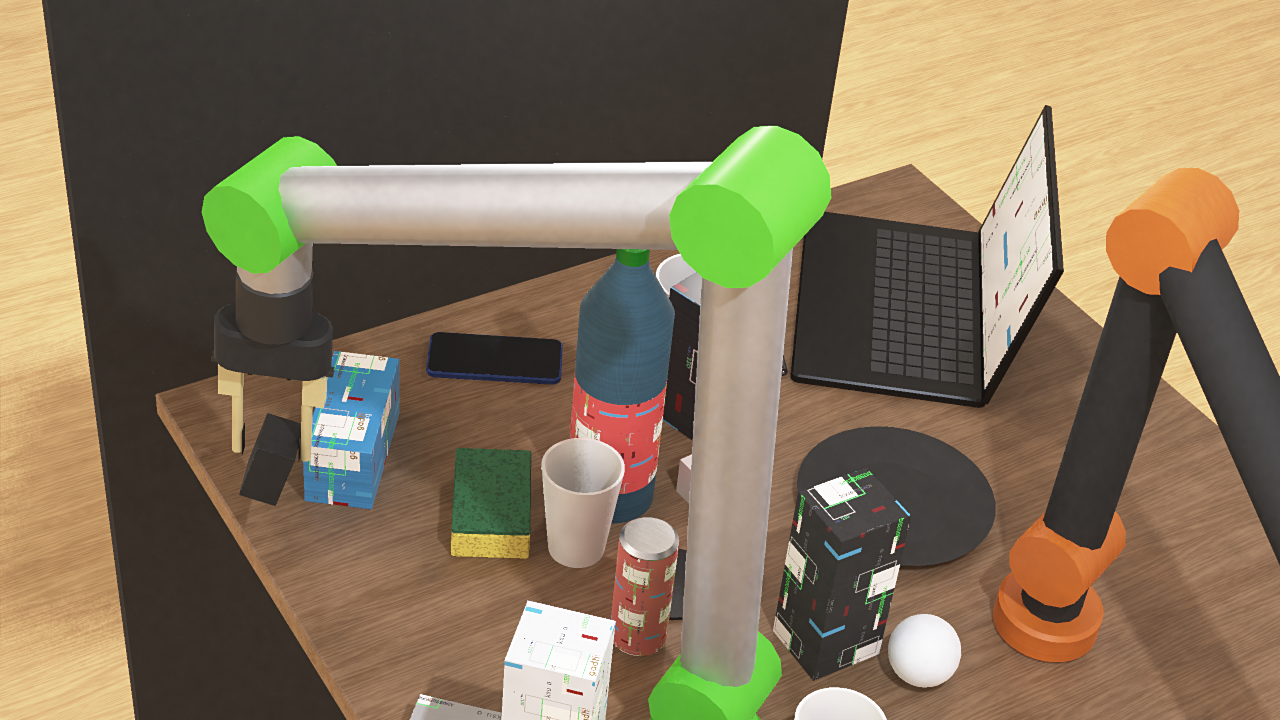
So how far away from us is the phone at (494, 358) in this picture?
A) 6.9 ft B) 14.8 ft C) 10.1 ft
A) 6.9 ft
What's the camera depth reading for the sponge at (491, 503)?
A) 6.2 ft B) 3.0 ft C) 12.9 ft
A) 6.2 ft
What's the depth to pixel (1051, 698)?
A) 11.8 ft B) 6.0 ft
B) 6.0 ft
Which is nearer in depth, pixel (1006, 358) or pixel (948, 187)?
A) pixel (1006, 358) B) pixel (948, 187)
A) pixel (1006, 358)
Please give distance of pixel (920, 249) from the phone at (494, 358).
A) 0.6 ft B) 2.9 ft C) 1.8 ft D) 1.1 ft
C) 1.8 ft
